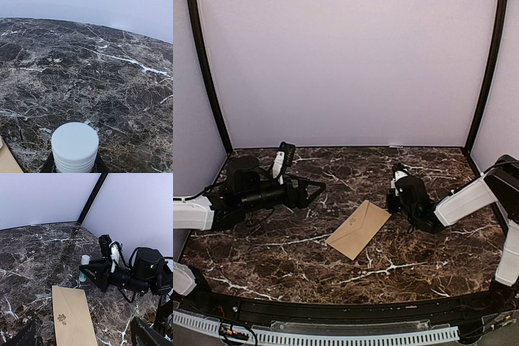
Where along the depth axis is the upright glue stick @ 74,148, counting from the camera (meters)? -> Approximately 0.061 m
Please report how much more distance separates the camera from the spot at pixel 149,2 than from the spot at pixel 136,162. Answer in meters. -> Approximately 0.166 m
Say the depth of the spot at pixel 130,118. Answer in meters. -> Approximately 0.194 m
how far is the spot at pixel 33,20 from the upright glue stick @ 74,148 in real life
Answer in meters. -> Approximately 0.382 m
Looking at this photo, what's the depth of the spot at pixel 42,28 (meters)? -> Approximately 0.322 m
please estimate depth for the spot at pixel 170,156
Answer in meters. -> Approximately 0.161 m
